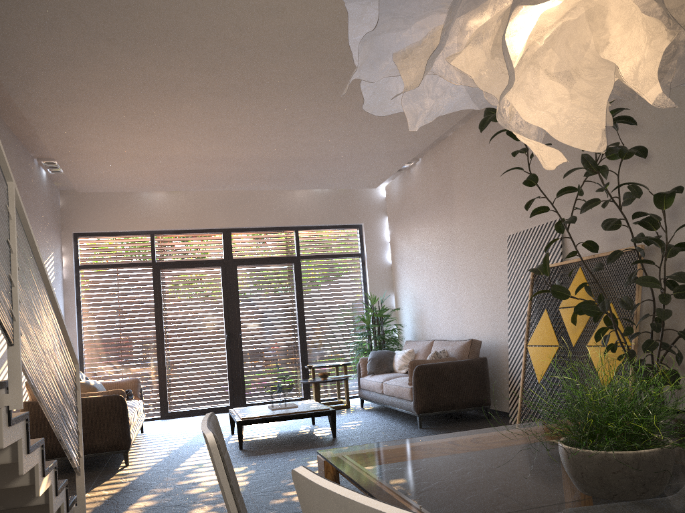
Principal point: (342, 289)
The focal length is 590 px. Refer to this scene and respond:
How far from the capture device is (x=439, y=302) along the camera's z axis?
830cm

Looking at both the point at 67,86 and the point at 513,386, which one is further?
the point at 513,386

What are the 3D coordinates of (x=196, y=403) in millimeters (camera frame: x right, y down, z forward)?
(-2276, 1779, 9222)

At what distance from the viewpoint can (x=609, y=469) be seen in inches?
48.3

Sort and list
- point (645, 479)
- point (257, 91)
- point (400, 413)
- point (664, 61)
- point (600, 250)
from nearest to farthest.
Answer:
point (645, 479) < point (664, 61) < point (600, 250) < point (257, 91) < point (400, 413)

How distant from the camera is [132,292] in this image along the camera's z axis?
912cm

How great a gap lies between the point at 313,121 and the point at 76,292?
15.6 ft

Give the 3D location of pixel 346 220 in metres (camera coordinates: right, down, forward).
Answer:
(0.07, -1.16, 9.95)

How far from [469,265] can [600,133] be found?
625 cm

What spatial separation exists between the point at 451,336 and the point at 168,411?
14.6 feet

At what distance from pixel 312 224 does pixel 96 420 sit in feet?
16.9

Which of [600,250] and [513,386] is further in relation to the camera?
[513,386]

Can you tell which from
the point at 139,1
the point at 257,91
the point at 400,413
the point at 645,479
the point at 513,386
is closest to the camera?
the point at 645,479

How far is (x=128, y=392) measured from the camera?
727 centimetres

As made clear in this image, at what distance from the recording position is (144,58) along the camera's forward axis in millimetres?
4746

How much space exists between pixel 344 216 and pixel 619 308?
586cm

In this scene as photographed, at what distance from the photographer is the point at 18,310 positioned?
2.56m

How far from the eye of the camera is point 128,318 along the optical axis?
908 cm

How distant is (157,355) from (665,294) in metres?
7.28

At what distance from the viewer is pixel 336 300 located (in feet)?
32.6

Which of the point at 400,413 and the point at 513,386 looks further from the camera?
the point at 400,413

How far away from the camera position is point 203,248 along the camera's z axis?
373 inches

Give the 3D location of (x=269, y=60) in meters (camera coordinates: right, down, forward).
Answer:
(-0.61, -1.91, 4.95)
